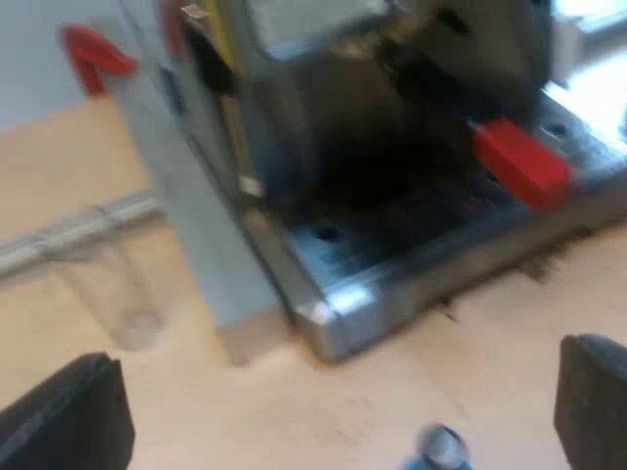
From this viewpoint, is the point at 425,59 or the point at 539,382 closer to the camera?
the point at 425,59

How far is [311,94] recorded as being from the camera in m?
0.45

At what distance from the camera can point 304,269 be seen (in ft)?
1.44

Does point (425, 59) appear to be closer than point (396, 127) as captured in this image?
Yes

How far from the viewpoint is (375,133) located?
0.50 m

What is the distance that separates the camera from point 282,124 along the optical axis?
1.479 feet

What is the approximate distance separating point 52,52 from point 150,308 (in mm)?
439

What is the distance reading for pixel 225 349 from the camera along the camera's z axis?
0.44 metres

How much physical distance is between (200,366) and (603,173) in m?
0.34

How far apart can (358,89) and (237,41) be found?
7.68 inches

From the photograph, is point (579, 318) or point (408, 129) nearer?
point (579, 318)

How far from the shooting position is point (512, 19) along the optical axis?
466 millimetres

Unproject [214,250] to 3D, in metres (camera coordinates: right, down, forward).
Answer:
(-0.084, 0.000, 0.466)

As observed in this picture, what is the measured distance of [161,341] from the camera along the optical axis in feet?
1.57

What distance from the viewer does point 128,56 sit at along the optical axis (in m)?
0.70

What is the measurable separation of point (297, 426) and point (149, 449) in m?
0.10

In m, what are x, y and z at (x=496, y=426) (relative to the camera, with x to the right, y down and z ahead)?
(0.115, 0.117, 0.395)

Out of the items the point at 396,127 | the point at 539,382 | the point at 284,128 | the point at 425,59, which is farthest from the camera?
the point at 396,127

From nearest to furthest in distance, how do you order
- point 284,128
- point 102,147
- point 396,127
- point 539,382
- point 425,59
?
point 425,59 < point 539,382 < point 284,128 < point 396,127 < point 102,147

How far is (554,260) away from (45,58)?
634 mm

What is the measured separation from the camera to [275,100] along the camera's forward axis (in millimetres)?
435

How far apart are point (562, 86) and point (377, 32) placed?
0.33 m

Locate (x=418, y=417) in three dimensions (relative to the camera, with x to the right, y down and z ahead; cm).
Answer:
(6.6, 11.4, 40.6)
